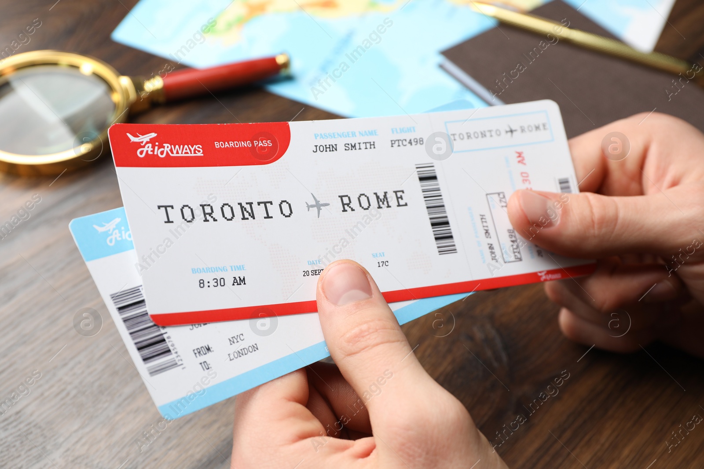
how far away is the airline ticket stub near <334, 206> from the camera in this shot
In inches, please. 10.2 inches
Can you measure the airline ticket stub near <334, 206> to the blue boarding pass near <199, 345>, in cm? 7.9 centimeters
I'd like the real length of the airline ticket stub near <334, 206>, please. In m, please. 0.188 meters
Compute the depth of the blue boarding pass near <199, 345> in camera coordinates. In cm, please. 24.5 centimeters
